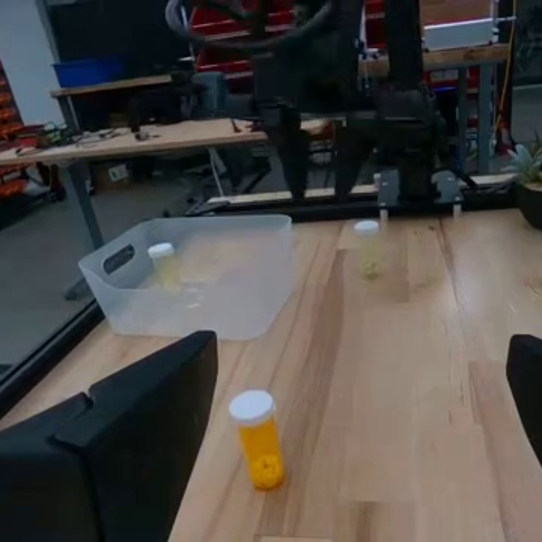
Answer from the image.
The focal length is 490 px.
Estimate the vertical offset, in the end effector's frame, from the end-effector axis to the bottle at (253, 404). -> 11.3 cm down
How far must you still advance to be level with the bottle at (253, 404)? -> 14.7 cm
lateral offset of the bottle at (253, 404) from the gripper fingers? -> 5.5 cm left
